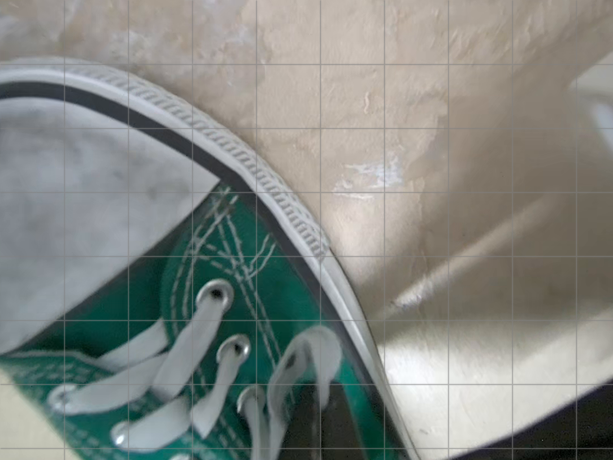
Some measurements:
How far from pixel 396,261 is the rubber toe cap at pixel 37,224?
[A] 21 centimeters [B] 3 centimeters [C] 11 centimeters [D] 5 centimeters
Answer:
[C]
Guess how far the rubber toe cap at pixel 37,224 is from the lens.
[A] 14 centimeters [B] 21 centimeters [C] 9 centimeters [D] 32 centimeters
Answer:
[C]
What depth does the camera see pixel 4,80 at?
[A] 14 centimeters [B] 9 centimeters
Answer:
[B]
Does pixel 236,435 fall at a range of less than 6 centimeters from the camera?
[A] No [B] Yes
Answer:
[A]
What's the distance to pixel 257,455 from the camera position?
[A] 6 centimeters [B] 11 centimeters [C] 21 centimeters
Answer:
[B]
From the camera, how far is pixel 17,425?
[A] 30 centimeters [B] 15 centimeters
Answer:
[B]
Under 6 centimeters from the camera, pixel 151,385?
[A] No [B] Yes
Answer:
[A]
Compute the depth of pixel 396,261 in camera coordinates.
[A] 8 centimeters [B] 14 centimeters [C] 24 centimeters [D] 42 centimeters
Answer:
[B]
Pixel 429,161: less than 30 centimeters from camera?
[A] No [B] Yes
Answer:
[B]
